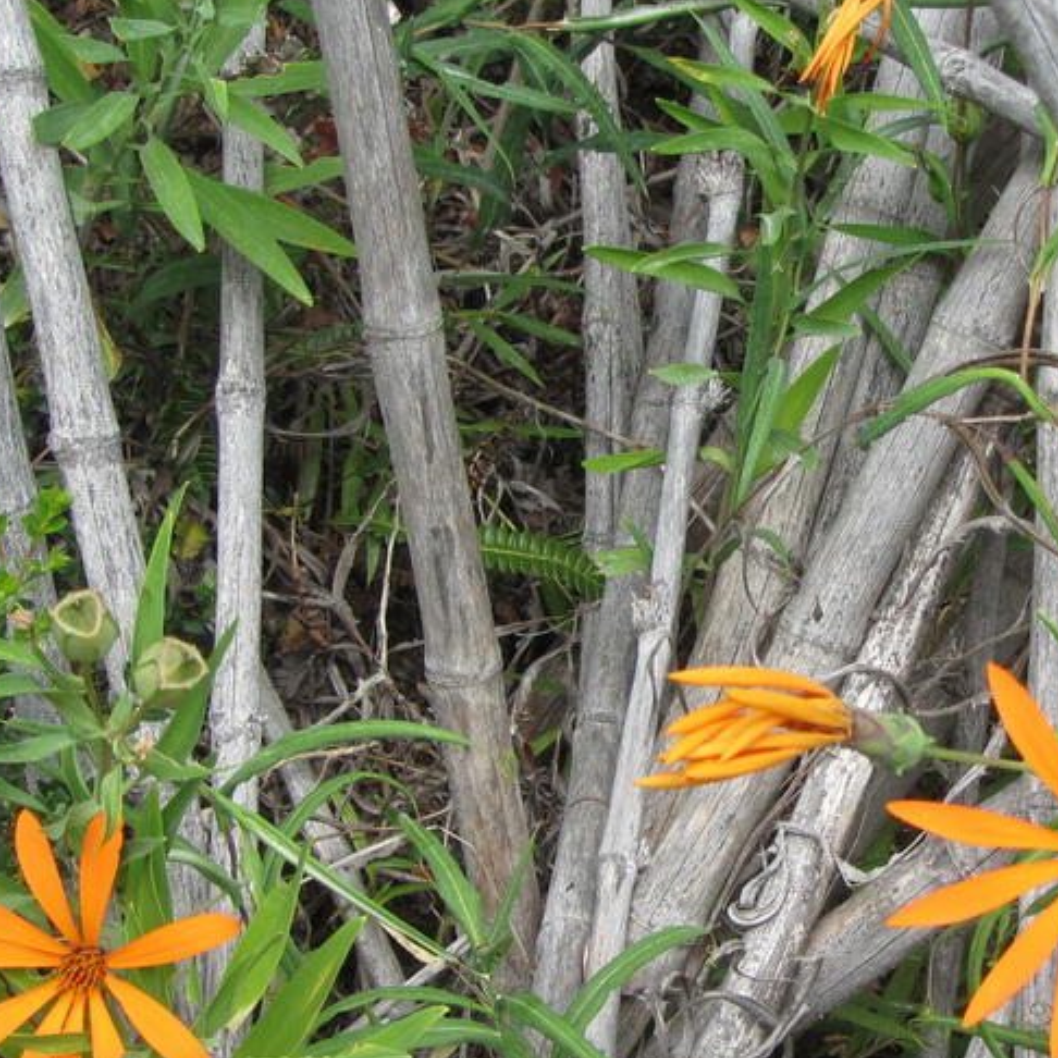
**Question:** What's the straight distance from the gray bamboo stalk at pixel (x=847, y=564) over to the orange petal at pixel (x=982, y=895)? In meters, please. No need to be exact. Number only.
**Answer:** 0.24

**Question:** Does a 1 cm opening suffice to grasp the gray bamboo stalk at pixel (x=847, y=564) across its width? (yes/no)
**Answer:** no

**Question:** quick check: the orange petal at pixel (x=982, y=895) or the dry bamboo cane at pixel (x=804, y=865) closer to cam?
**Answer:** orange petal

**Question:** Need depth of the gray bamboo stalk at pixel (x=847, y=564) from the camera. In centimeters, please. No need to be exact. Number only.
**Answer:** 71

